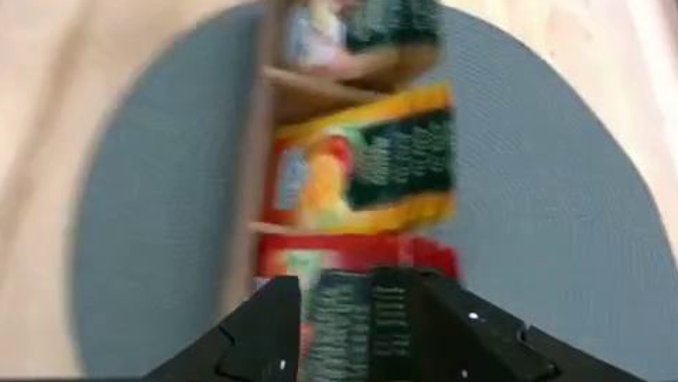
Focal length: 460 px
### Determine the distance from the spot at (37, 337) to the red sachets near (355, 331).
13.1 cm.

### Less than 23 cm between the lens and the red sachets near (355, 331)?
Yep.

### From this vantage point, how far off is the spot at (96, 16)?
24.9 cm.

